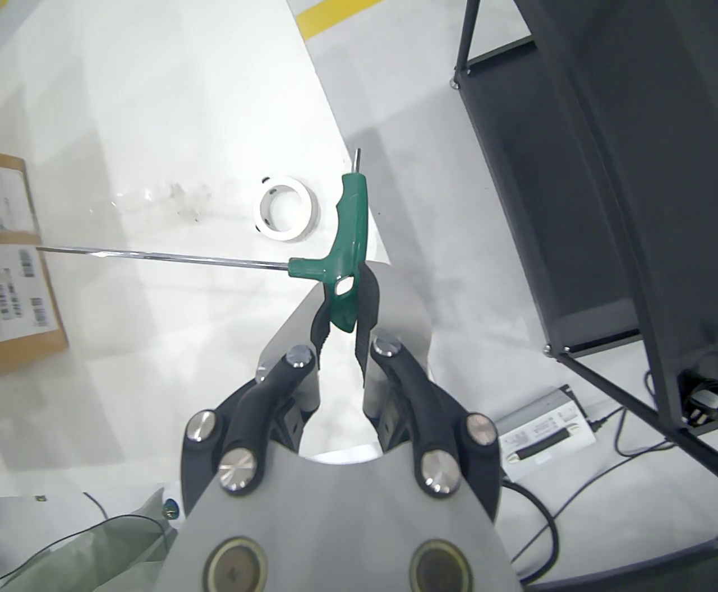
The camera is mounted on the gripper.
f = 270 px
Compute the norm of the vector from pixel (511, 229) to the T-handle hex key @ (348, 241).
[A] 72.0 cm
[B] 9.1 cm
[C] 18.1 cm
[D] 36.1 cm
A
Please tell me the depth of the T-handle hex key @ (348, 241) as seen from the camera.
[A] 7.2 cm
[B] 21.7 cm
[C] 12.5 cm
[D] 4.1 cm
C
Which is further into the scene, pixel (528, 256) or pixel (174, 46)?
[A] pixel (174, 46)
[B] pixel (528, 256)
B
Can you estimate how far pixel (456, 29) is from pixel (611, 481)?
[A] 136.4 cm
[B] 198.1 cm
A
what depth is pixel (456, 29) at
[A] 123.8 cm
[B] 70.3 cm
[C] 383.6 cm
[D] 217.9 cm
B
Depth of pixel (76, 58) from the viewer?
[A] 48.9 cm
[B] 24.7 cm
B
